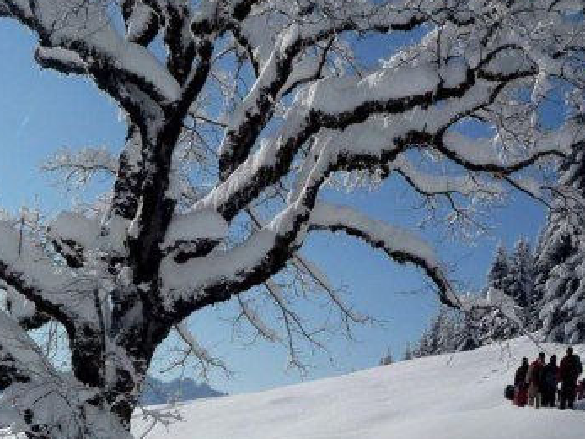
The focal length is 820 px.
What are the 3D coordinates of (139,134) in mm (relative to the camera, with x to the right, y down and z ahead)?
(-1716, -949, 9341)

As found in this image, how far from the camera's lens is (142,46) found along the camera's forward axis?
28.6 feet

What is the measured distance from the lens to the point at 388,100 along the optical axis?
817 centimetres

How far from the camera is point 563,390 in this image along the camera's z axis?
18939 millimetres

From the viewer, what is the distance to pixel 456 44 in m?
9.35

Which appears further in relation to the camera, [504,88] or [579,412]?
[579,412]

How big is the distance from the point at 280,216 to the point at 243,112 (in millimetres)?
1264

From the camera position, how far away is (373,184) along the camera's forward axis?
1108cm

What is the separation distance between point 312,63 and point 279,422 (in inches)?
816

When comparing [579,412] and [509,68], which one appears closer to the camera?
[509,68]

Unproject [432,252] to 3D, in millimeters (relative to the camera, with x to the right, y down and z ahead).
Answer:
(1654, 393, 9560)

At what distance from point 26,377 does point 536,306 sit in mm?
41212

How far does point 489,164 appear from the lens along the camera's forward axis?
910 centimetres

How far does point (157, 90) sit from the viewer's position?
820 cm

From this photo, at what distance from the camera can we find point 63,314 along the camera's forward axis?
26.5ft

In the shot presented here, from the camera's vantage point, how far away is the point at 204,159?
40.8 ft

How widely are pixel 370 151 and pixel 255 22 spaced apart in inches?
81.4

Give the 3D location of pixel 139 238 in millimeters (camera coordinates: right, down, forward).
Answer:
(-1589, 210, 8599)

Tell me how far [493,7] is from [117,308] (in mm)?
4755

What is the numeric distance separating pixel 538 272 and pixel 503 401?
28.8 metres
